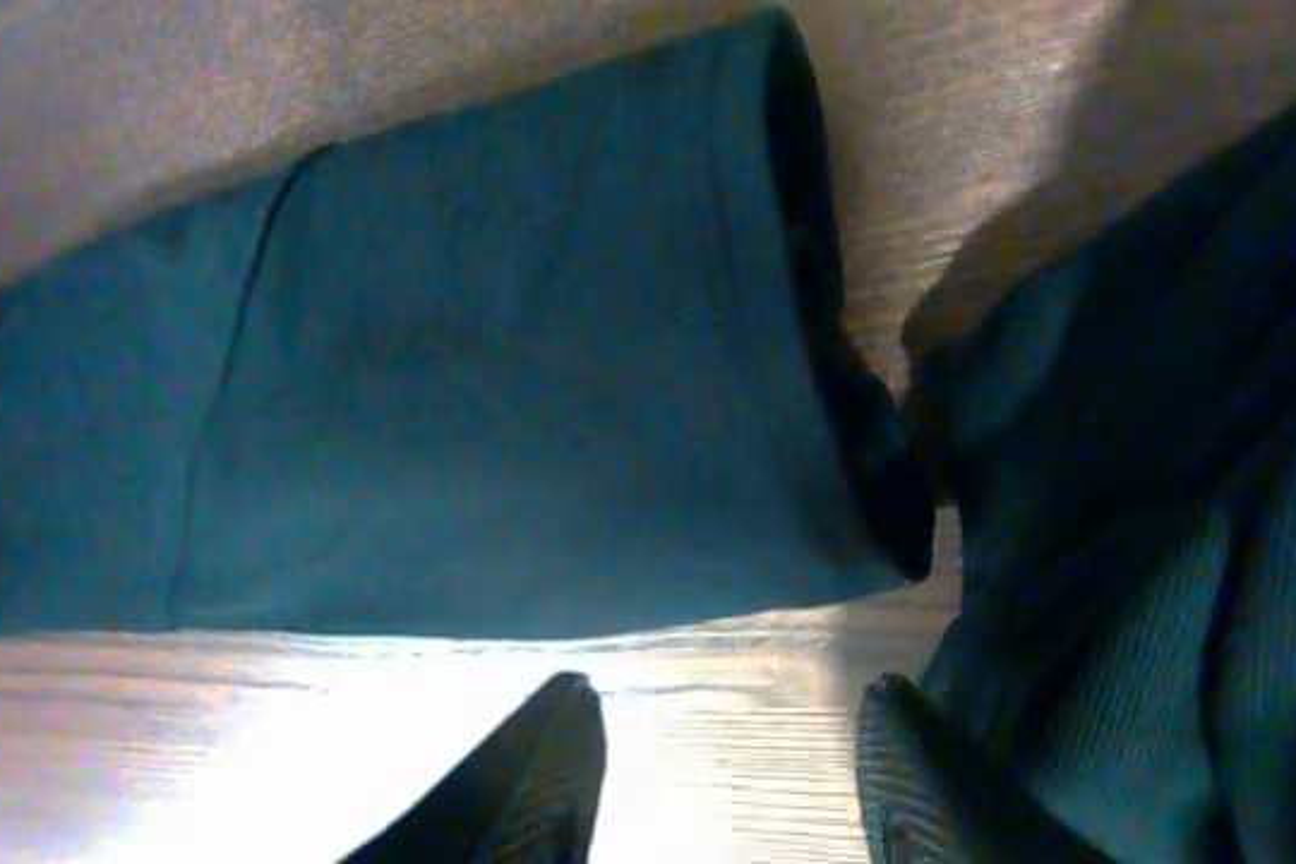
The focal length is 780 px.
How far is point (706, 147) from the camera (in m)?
0.105
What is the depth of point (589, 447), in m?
0.122
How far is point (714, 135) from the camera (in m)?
0.104
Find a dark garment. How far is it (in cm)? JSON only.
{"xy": [447, 392], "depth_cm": 13.0}
